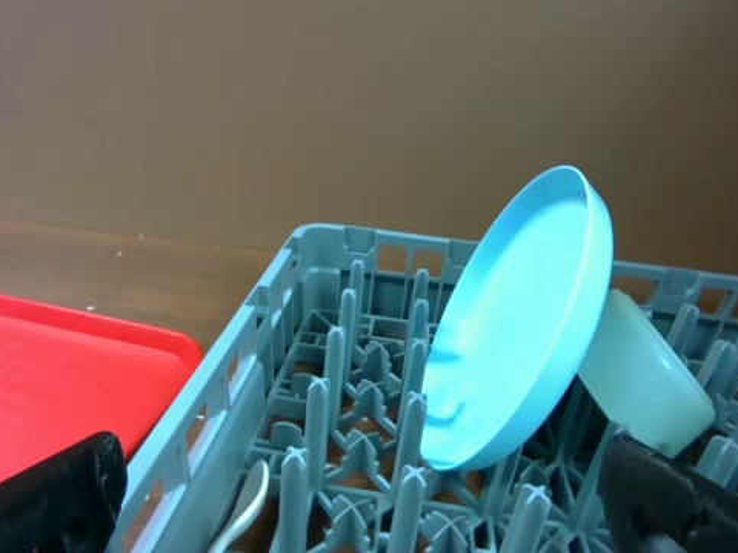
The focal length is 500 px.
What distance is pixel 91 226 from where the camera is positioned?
64.6 cm

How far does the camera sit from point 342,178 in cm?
58.8

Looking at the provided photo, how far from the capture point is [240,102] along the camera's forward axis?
561 millimetres

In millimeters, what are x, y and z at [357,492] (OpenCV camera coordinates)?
(-7, 127, 294)

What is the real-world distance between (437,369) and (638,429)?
5.29 inches

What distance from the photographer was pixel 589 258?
0.216m

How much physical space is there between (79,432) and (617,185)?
22.34 inches

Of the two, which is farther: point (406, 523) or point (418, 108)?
point (418, 108)

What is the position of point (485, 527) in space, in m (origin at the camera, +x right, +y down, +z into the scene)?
(0.066, 0.143, 0.285)

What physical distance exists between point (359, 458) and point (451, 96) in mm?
394

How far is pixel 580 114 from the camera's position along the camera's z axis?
53.3cm

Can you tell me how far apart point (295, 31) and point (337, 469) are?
441 millimetres

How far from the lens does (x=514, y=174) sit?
567mm

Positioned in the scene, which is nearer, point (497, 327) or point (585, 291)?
point (585, 291)

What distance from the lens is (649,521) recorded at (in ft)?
0.265

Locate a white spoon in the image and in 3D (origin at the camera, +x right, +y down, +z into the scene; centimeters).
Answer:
[245, 500], at (-6.9, 12.5, 27.8)

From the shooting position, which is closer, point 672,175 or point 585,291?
point 585,291

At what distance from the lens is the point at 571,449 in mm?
329
